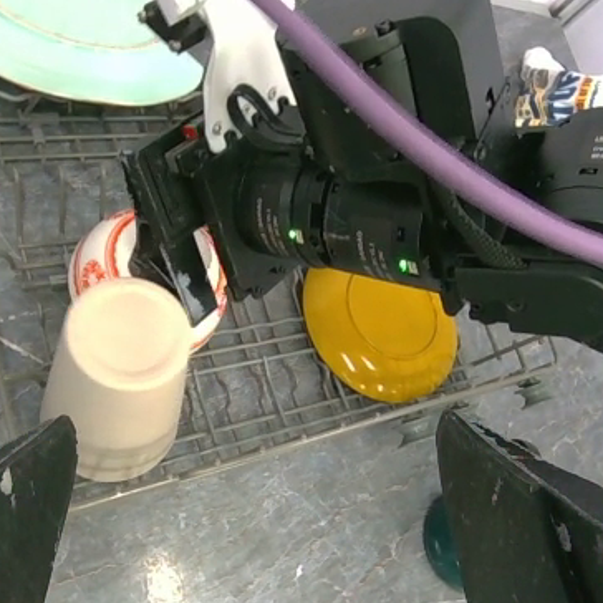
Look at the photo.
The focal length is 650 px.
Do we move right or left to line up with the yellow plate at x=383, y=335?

Right

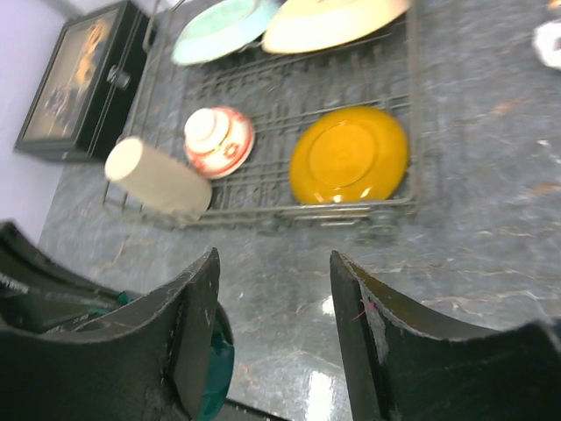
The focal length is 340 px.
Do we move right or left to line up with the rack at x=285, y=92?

Right

